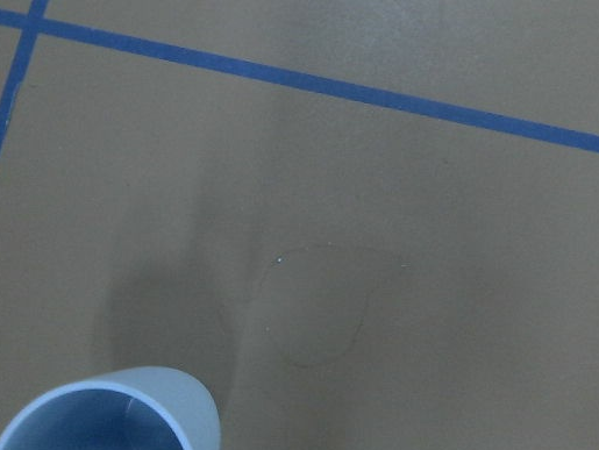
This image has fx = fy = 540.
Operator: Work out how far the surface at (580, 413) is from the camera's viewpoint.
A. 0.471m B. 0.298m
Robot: B
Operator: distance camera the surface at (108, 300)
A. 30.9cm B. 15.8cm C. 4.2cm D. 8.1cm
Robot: A
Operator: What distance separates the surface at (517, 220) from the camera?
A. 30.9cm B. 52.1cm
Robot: A
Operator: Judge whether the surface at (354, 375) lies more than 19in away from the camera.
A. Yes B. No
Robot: B
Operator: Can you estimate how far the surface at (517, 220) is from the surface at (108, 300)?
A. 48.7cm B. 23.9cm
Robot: B
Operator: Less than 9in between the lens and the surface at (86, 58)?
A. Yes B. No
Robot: B
